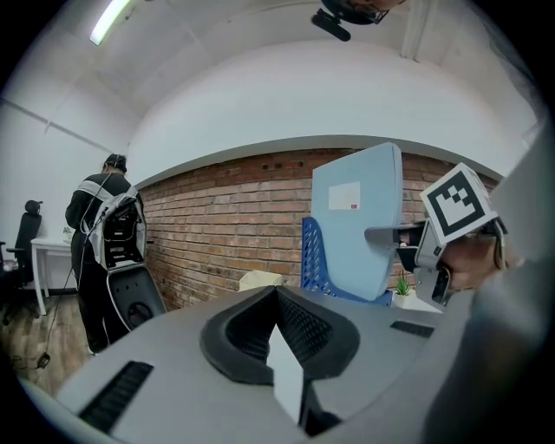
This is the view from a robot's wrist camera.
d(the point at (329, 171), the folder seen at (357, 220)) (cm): 15
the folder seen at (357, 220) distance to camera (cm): 24
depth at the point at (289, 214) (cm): 62
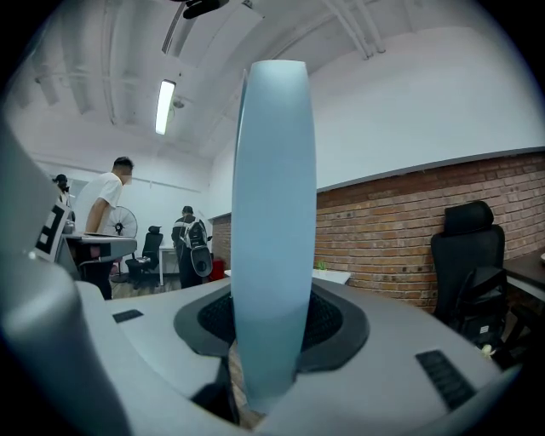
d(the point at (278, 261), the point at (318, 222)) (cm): 114
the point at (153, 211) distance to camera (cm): 236
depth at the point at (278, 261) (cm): 7
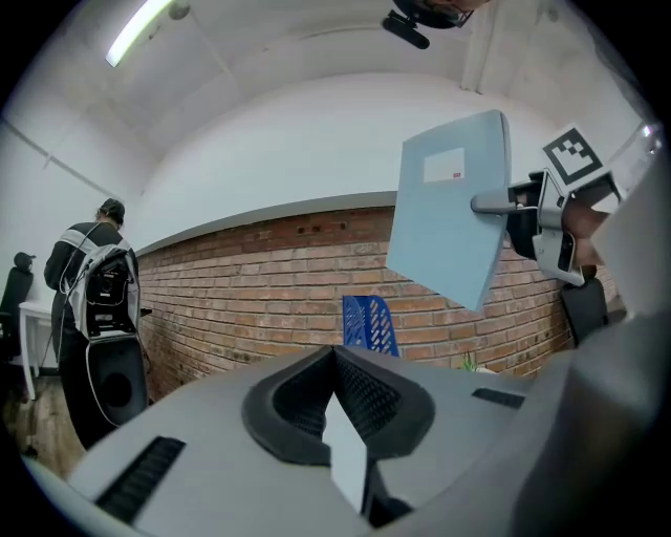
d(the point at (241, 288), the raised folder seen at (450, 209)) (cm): 82
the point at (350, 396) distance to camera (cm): 8
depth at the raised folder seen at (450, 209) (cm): 23
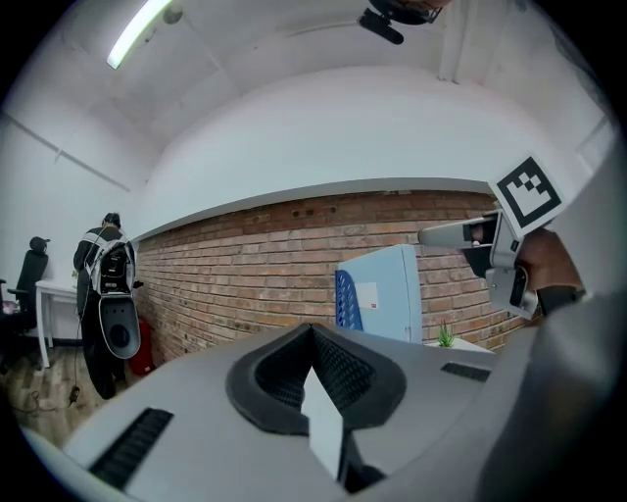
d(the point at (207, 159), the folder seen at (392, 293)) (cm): 144
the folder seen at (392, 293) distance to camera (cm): 25
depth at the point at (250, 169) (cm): 73
